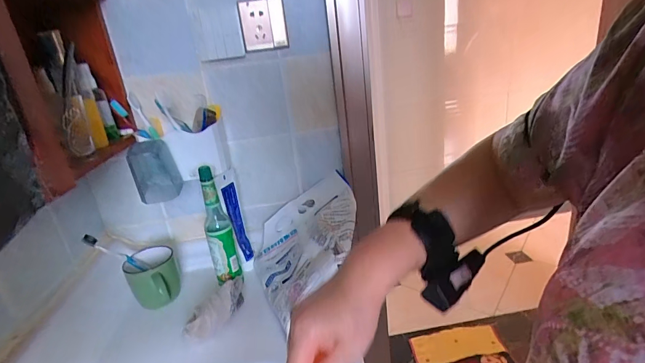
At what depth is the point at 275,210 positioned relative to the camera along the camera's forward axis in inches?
31.41

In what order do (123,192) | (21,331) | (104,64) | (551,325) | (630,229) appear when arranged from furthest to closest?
1. (123,192)
2. (104,64)
3. (21,331)
4. (551,325)
5. (630,229)

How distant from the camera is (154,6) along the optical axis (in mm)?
610

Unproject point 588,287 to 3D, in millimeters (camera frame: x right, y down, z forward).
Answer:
(150, 60, 201)

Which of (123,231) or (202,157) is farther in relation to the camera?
(123,231)

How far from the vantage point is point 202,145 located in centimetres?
64.7

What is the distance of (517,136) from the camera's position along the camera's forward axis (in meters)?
0.314

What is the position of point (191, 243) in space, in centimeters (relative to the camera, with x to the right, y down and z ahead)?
(-29.3, 13.8, 79.5)

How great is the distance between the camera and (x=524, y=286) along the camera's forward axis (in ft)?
5.112

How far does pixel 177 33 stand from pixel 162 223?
390 millimetres

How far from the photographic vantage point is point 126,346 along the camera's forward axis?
618 millimetres

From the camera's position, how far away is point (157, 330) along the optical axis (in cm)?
64.4

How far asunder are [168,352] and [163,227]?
0.264 m

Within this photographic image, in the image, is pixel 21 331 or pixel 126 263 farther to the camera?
pixel 126 263

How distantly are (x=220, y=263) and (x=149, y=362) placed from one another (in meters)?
0.198

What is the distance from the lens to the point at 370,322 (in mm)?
296

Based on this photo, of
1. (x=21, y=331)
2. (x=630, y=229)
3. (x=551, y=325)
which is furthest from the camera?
(x=21, y=331)

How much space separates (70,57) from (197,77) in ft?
0.632

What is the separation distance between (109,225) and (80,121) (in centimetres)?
32.7

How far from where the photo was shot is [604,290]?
191 millimetres

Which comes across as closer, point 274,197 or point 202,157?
point 202,157

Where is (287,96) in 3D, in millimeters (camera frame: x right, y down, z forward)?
(-68, -164, 682)

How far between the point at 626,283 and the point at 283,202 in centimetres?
65.5
